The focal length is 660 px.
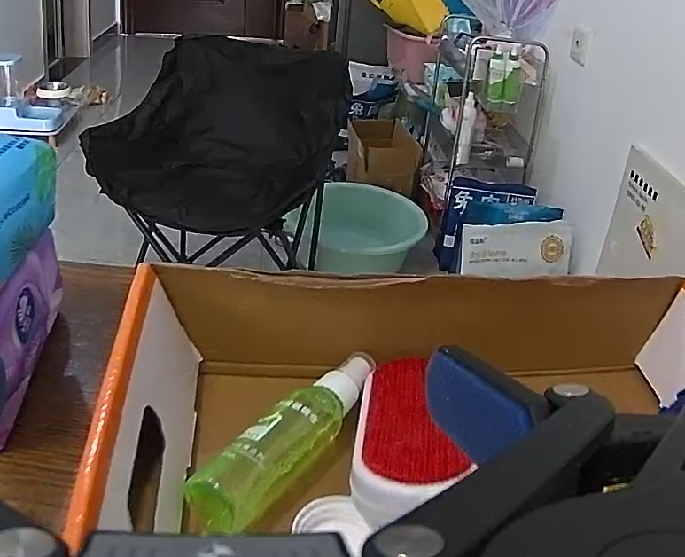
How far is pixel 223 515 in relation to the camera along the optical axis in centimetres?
26.3

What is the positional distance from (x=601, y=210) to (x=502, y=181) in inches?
18.88

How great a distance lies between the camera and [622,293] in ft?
1.238

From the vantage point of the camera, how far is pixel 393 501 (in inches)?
9.59

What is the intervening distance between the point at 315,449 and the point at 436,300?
0.350 ft

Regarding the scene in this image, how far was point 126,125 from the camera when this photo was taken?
1.426 meters

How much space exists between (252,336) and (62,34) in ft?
11.614

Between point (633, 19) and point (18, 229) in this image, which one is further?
point (633, 19)

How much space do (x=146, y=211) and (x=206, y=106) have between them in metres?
0.370

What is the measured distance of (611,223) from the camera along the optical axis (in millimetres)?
1435

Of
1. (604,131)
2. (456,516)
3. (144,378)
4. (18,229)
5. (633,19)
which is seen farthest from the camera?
(604,131)

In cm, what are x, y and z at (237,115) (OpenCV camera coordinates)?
(-24.8, -38.7, 153.5)

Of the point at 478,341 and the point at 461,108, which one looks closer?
the point at 478,341

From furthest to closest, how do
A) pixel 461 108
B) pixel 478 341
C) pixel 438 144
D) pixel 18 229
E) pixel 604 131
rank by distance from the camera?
pixel 438 144
pixel 461 108
pixel 604 131
pixel 478 341
pixel 18 229

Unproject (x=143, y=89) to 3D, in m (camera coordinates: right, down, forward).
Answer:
(-0.999, -0.954, 3.148)

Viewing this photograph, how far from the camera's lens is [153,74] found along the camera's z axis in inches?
134.48

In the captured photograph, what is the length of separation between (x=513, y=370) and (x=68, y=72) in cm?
341.9

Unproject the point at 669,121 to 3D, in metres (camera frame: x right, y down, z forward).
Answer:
(0.684, -0.291, 1.220)

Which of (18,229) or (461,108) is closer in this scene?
(18,229)

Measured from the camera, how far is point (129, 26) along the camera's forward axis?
4.196 metres

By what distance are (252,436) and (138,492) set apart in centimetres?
6.6

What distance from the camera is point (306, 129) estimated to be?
1479mm

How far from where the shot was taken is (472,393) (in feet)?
0.407
